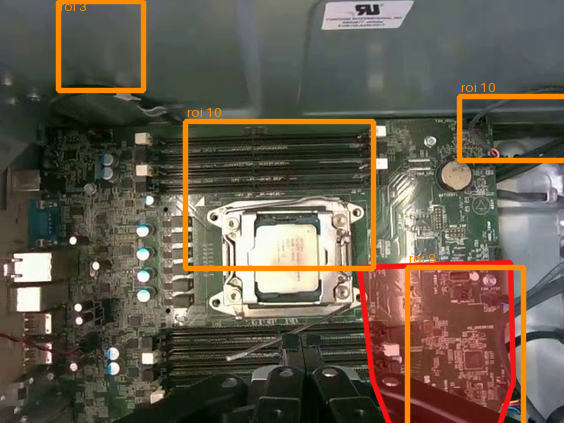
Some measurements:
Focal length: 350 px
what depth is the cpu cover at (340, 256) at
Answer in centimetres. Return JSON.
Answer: {"estimate_cm": 22.5}
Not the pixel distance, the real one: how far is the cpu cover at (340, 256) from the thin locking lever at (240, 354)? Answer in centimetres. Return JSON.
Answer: {"estimate_cm": 9.0}
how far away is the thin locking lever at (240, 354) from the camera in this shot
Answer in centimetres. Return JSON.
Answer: {"estimate_cm": 22.5}
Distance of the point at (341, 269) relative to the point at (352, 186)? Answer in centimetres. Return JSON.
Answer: {"estimate_cm": 5.5}
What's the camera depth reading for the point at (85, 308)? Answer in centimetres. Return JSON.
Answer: {"estimate_cm": 21.9}
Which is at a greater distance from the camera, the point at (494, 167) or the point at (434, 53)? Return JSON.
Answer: {"estimate": "point at (494, 167)"}
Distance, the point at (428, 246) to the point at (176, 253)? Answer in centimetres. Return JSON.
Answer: {"estimate_cm": 16.5}
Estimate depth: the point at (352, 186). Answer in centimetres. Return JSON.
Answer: {"estimate_cm": 23.0}
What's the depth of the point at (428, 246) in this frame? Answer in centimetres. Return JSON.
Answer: {"estimate_cm": 23.2}
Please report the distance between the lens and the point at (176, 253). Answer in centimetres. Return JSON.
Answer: {"estimate_cm": 22.3}
